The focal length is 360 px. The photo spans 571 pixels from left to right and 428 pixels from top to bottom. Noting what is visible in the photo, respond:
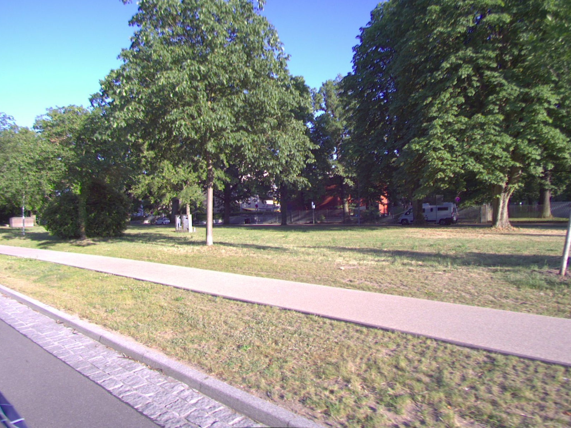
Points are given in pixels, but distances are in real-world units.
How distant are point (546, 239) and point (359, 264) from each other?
11.2 m

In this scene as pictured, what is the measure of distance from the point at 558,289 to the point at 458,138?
43.4ft

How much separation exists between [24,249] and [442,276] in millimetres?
19060

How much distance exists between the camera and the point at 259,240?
17798mm

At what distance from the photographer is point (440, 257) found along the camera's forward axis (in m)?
10.0

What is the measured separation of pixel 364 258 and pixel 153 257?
258 inches

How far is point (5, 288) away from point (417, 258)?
9917 millimetres

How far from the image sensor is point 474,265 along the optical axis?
8.16 m

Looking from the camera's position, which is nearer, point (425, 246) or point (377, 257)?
point (377, 257)

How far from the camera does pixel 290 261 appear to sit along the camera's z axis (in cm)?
910

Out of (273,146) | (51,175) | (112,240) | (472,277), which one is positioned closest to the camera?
(472,277)

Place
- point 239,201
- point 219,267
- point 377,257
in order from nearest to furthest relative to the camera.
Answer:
1. point 219,267
2. point 377,257
3. point 239,201

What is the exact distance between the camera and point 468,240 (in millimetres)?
14605

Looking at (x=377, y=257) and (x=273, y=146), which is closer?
(x=377, y=257)

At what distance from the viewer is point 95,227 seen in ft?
70.6

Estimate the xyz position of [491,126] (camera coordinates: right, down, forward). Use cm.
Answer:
(970, -402, 1718)

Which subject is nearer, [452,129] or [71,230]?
[452,129]

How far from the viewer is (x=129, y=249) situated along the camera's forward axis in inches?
549

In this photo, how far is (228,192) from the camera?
42528 millimetres

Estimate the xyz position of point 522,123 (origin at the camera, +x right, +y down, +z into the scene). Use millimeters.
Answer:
(11206, -4150, 17362)

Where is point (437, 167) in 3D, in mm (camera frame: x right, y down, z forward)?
(6908, -2079, 16514)

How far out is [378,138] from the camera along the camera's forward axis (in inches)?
1056

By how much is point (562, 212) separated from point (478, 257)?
140ft
